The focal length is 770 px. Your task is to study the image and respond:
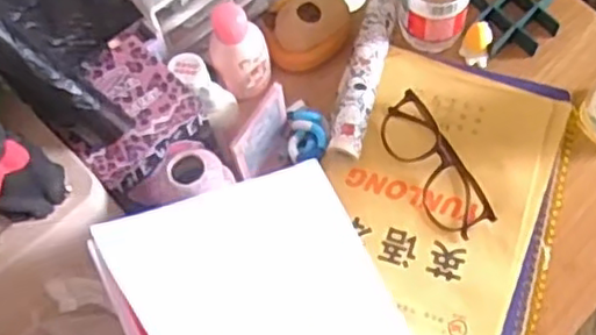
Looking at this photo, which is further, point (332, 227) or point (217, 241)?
point (332, 227)

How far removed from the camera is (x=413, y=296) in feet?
2.056

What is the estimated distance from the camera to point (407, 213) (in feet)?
2.156

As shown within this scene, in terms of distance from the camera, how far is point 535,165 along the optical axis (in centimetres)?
66.1

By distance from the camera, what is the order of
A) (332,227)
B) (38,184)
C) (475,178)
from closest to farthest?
(38,184) < (332,227) < (475,178)

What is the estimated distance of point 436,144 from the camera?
2.186 feet

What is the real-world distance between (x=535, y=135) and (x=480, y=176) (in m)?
0.064

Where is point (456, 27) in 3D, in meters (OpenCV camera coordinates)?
(0.148, -0.131, 0.705)

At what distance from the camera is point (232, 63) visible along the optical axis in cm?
66.0

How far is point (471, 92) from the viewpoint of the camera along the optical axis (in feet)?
2.275

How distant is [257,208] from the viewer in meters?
0.567

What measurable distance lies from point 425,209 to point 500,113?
0.383 feet

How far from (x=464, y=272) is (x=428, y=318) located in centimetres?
4.9

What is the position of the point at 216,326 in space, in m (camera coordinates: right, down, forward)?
(-0.048, 0.098, 0.493)

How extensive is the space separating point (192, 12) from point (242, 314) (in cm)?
27.9

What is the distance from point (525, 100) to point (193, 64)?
0.968ft

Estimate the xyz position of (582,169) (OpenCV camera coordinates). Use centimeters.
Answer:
(25.8, 0.2, 66.9)

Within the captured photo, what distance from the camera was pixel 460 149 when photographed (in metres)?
0.679

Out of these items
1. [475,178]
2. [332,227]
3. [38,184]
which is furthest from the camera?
[475,178]

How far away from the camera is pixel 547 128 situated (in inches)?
26.42

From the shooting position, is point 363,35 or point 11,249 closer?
point 11,249

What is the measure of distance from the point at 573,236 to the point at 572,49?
19.0 centimetres

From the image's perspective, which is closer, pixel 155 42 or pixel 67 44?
pixel 67 44
